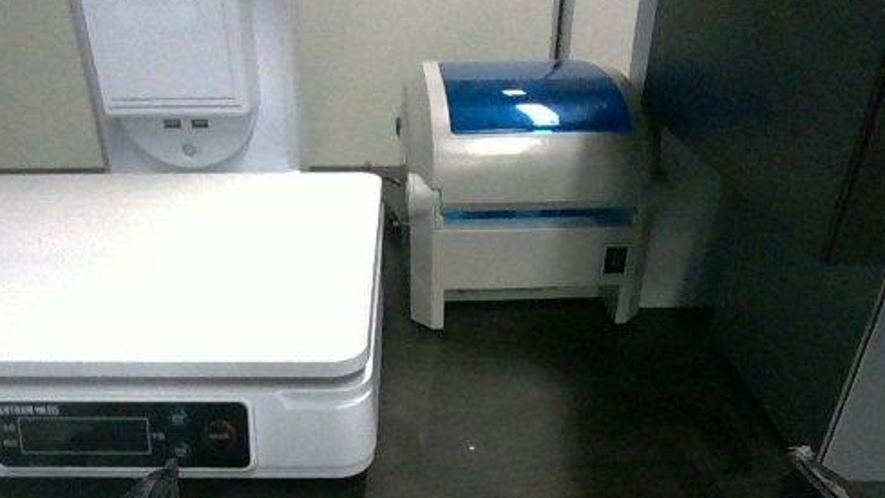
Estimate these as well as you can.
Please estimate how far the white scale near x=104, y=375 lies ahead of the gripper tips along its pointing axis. 218 mm
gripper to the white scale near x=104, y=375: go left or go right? left
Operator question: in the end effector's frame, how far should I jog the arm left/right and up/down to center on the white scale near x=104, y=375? left: 160 mm; down: 132 mm
